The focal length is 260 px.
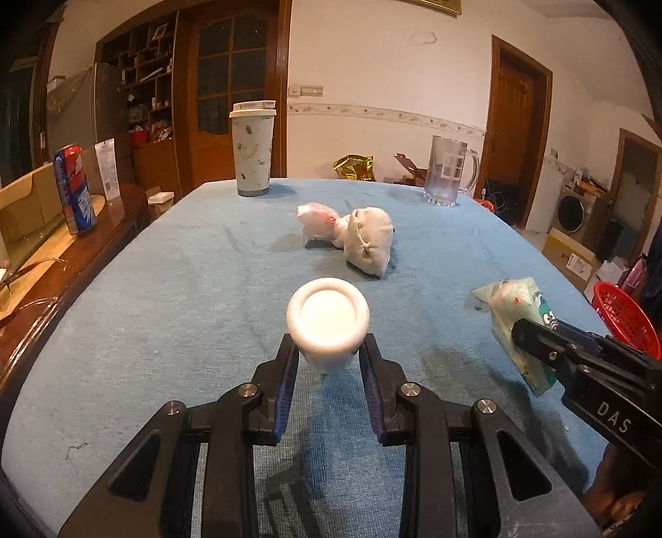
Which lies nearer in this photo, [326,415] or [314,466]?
[314,466]

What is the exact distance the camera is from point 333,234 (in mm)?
299

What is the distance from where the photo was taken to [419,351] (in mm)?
184

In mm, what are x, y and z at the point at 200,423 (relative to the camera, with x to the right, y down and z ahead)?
(-39, 46, 61)

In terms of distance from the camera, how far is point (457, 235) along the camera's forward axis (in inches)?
14.78

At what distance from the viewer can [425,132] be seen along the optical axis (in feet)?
6.176

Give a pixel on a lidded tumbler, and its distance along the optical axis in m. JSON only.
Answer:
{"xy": [252, 152], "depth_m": 0.415}

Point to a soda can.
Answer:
(74, 186)

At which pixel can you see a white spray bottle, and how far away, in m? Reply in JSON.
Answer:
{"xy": [327, 317], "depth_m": 0.089}

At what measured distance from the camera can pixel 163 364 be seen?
0.502 feet

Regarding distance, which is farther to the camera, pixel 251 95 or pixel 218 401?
pixel 251 95

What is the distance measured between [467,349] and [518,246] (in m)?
0.317

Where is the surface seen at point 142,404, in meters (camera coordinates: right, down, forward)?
(-0.128, 0.089, 0.122)

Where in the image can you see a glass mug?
(448, 169)

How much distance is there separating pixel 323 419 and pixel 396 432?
3.52 inches

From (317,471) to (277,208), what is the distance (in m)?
0.389

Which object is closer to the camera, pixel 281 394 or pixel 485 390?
pixel 281 394

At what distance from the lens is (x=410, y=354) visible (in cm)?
18.2

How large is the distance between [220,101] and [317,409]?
2591 mm

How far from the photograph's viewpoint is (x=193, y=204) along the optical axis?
425 mm

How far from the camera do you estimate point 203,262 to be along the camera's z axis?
0.270 m
